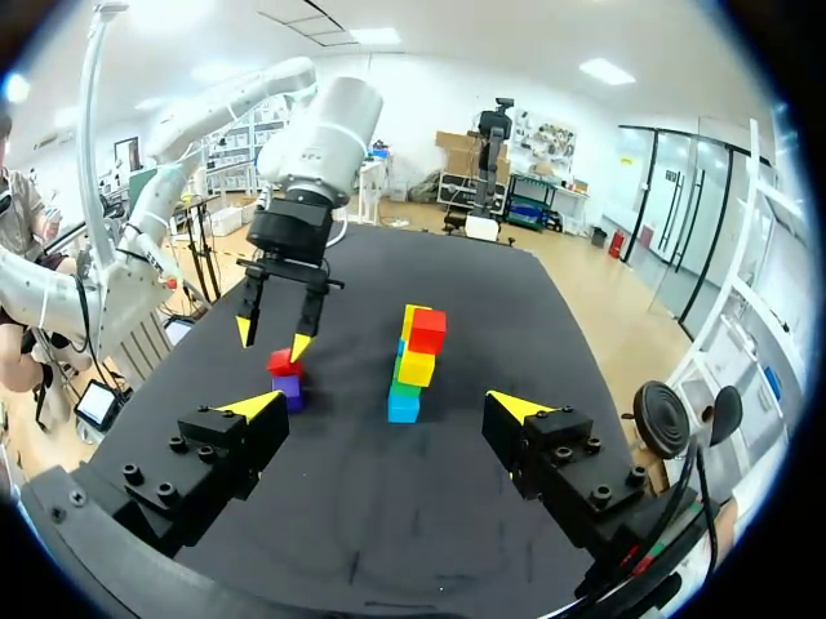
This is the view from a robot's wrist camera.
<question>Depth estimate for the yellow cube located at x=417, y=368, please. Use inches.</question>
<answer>9.6 inches</answer>
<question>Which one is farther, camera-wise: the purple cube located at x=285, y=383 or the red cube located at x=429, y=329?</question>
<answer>The purple cube</answer>
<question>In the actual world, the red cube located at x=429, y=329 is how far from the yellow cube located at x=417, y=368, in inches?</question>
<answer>1.5 inches</answer>
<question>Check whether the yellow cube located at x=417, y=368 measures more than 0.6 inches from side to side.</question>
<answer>Yes</answer>
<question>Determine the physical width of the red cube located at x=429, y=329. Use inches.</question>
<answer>1.2 inches</answer>
